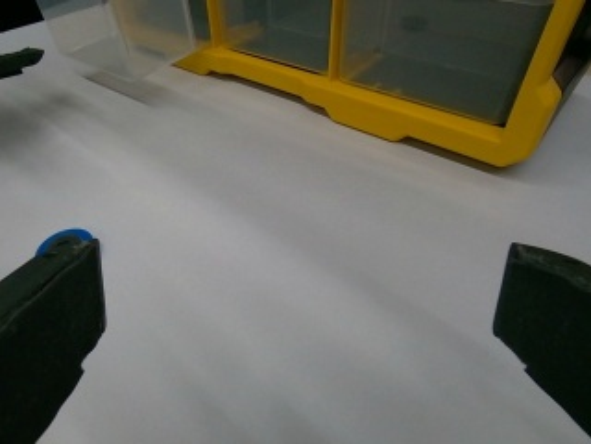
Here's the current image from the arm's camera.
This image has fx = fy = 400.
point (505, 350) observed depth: 0.166 metres
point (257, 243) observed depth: 0.209 metres
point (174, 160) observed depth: 0.265 metres
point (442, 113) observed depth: 0.256 metres
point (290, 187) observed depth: 0.242 metres
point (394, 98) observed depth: 0.270 metres
